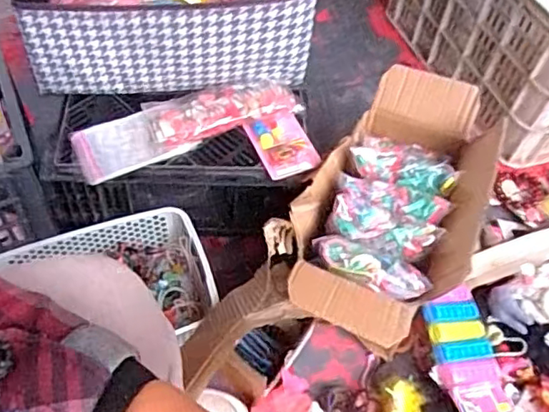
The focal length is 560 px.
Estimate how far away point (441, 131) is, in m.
0.697
